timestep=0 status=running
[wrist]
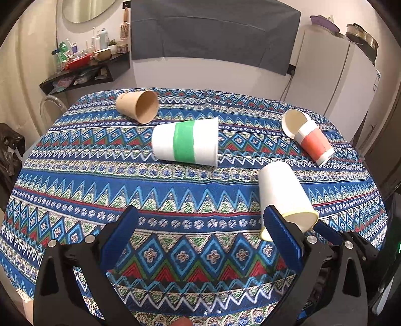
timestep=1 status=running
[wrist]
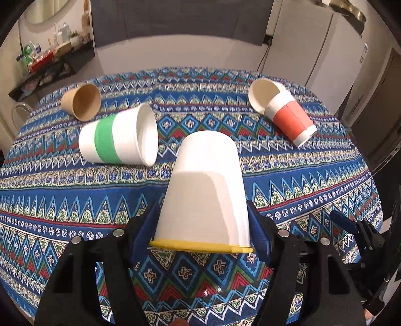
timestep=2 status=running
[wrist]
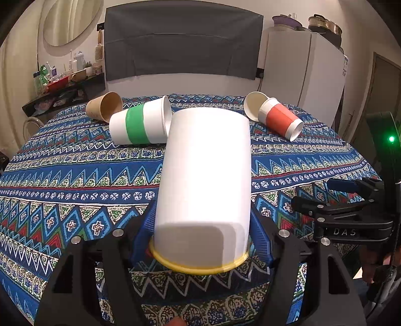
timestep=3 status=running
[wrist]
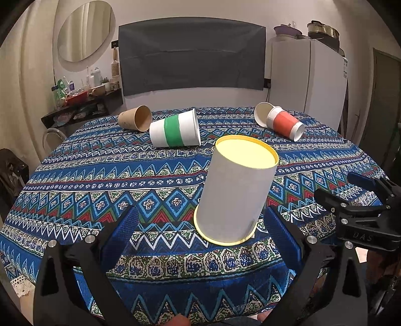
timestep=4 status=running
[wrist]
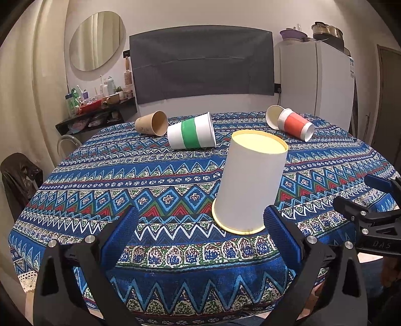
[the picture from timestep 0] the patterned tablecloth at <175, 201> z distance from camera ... 0.199 m.
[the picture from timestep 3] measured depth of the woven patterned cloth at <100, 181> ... 0.224 m.
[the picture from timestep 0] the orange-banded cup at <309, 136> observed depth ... 0.272 m.
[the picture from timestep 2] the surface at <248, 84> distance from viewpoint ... 1.127 m.
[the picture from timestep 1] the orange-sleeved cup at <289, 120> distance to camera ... 0.228 m.
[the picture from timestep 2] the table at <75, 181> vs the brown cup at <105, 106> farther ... The brown cup.
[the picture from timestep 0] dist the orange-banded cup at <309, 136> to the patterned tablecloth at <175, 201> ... 0.298 m.
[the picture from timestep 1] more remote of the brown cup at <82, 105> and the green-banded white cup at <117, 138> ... The brown cup.
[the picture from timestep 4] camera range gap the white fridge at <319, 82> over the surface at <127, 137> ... 0.228 m.
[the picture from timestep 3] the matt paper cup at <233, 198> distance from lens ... 0.113 m.
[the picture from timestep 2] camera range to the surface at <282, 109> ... 0.288 m.
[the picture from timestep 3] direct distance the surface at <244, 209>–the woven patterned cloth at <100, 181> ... 0.232 m.
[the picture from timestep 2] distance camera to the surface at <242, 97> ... 0.533 m.
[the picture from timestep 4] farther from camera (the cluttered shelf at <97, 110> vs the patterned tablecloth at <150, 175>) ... The cluttered shelf.
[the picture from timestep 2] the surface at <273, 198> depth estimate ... 0.174 m.
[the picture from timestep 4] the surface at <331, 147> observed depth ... 0.312 m.
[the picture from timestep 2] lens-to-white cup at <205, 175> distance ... 0.088 m.
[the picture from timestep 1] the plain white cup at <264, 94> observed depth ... 0.271 m.
